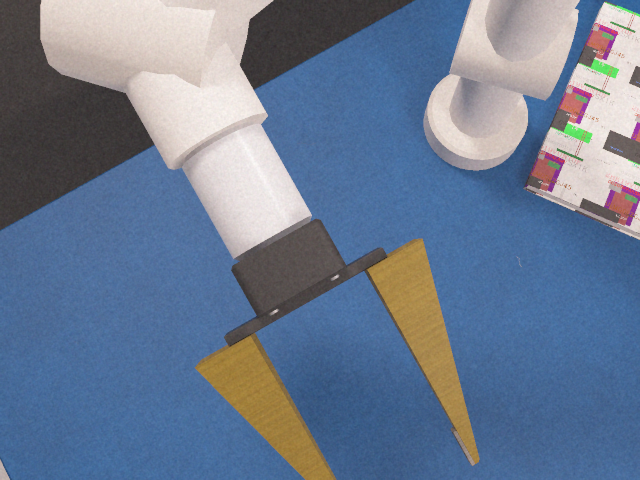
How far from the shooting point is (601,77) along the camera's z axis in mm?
790

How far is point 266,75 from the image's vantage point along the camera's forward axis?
128.7 cm

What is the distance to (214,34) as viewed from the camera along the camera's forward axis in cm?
36.5

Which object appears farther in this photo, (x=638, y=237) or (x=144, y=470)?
(x=638, y=237)

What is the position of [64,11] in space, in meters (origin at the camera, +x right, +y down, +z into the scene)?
(-0.121, -0.108, 0.362)

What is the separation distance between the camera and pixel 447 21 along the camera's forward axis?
82.2cm

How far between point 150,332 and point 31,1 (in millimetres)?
397

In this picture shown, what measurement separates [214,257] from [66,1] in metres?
0.402

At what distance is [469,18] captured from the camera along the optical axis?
23.52 inches

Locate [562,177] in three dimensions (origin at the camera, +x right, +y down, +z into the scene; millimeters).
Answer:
(239, -62, 757)

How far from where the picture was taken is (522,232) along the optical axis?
2.474ft

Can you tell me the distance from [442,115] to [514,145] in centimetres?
7.6

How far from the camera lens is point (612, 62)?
0.795 meters

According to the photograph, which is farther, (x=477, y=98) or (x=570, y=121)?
(x=570, y=121)

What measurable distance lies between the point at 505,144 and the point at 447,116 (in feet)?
0.204

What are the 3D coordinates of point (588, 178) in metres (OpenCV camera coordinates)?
(0.265, -0.061, 0.757)

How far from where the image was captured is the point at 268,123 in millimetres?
784

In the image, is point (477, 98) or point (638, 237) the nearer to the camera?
point (477, 98)

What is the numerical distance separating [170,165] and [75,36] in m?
0.076

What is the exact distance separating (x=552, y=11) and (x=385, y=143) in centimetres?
27.9

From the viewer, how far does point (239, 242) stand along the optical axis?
1.242 ft
